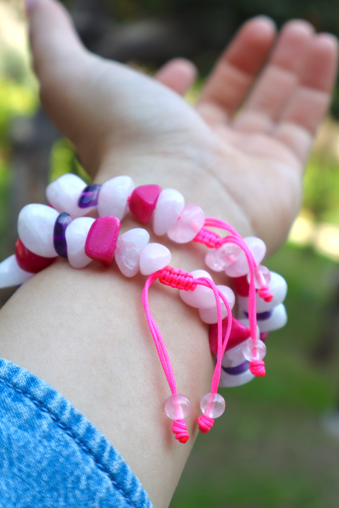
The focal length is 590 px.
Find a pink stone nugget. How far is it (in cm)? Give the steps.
Location: (102, 240)
Endpoints: (97, 260), (108, 216)
Apparent size = sqrt((108 - 97)**2 + (260 - 216)**2) = 45 px
True size ~ 1.3 cm
Depth = focal length * true size / apparent size = 590 * 1.3 / 45 = 17.0 cm
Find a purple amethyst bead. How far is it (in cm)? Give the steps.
Location: (61, 233)
Endpoints: (60, 256), (63, 212)
Apparent size = sqrt((63 - 60)**2 + (256 - 212)**2) = 44 px
True size ~ 1.3 cm
Depth = focal length * true size / apparent size = 590 * 1.3 / 44 = 17.4 cm
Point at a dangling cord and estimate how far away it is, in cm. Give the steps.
Location: (222, 347)
Endpoints: (208, 431), (216, 286)
Apparent size = sqrt((216 - 208)**2 + (431 - 286)**2) = 145 px
True size ~ 4.0 cm
Depth = focal length * true size / apparent size = 590 * 4.0 / 145 = 16.3 cm
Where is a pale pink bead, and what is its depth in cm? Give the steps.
Location: (274, 290)
Endpoints: (243, 310), (286, 283)
Apparent size = sqrt((286 - 243)**2 + (310 - 283)**2) = 51 px
True size ~ 1.6 cm
Depth = focal length * true size / apparent size = 590 * 1.6 / 51 = 18.5 cm
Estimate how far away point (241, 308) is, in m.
0.197
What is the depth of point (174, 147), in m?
0.221
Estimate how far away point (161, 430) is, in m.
0.159
